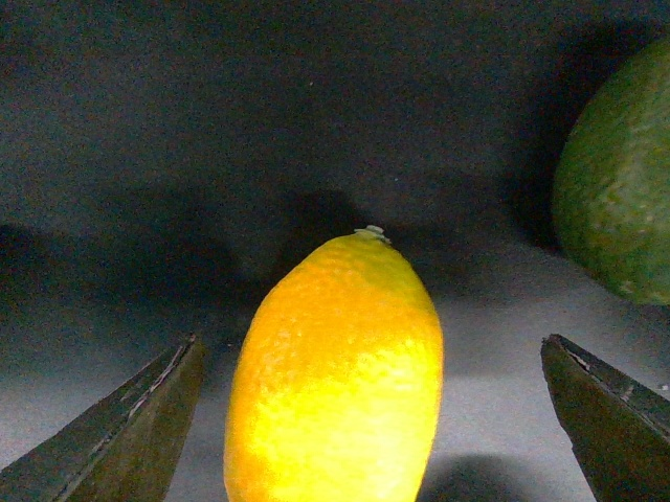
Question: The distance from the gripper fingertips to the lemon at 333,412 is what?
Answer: 2.3 cm.

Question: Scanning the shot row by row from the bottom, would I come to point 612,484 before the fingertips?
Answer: Yes.

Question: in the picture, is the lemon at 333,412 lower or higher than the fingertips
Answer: Lower.

